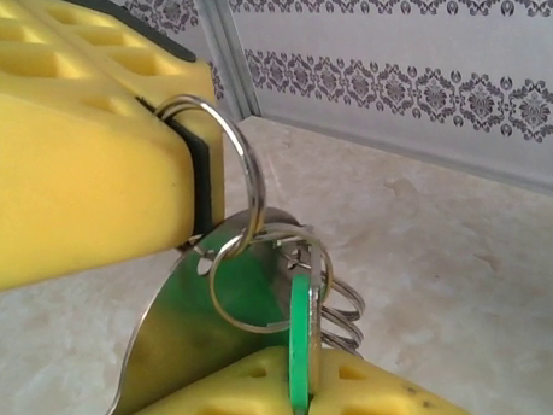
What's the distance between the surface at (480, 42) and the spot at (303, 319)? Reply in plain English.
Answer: roughly 497 millimeters
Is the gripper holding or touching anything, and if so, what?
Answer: It seems to be holding a bunch of metal rings with a shiny metal piece and a green tag attached.
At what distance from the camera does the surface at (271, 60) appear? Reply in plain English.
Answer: 765 millimeters.
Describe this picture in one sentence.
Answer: Two yellow gripper fingers are close to some linked metal rings, a shiny curved metal piece and a green tag, above a pale marbled surface beside a wall with dark patterned bands.
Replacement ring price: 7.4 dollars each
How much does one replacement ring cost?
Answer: 7.4 dollars
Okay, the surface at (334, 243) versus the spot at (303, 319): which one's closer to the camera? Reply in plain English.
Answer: The spot at (303, 319).
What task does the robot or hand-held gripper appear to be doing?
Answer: It appears to be picking up or moving a set of linked metal rings with tags.
